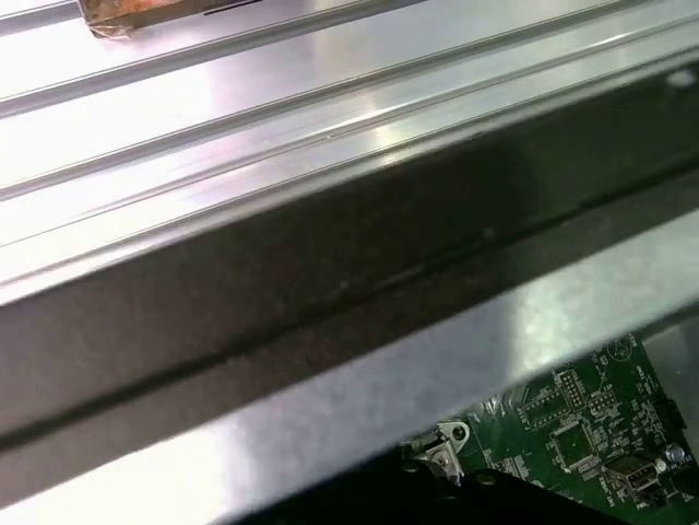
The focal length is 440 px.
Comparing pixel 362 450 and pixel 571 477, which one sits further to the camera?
pixel 571 477

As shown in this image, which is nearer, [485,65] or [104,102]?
[104,102]

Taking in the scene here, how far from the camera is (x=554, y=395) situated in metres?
0.186

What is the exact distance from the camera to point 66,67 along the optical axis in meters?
0.199

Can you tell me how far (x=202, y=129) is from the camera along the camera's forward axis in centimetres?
20.3

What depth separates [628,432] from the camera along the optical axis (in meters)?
0.188

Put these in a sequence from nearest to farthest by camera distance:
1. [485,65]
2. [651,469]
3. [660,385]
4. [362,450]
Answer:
[362,450]
[651,469]
[660,385]
[485,65]

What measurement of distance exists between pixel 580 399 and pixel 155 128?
228 millimetres

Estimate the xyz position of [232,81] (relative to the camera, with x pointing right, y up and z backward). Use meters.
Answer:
(-0.056, 0.090, -0.209)

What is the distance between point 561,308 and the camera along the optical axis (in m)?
0.033

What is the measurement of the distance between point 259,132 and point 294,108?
0.83 inches

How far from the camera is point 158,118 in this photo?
0.202m

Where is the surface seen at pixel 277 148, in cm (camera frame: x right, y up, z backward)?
(-3.3, 5.6, -20.6)

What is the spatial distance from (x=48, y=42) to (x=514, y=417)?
26.9cm

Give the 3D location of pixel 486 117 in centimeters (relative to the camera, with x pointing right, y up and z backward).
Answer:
(7.1, 7.7, -22.1)

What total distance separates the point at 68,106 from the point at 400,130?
15.6cm

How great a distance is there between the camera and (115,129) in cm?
19.9

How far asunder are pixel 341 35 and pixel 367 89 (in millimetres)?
32

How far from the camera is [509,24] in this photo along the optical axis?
0.755 ft

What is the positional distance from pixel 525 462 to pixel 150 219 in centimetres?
19.4

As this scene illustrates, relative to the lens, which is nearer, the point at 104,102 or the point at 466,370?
the point at 466,370

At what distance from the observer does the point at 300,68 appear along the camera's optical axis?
0.214 meters

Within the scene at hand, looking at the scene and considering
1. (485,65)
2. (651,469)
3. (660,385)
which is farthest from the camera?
(485,65)
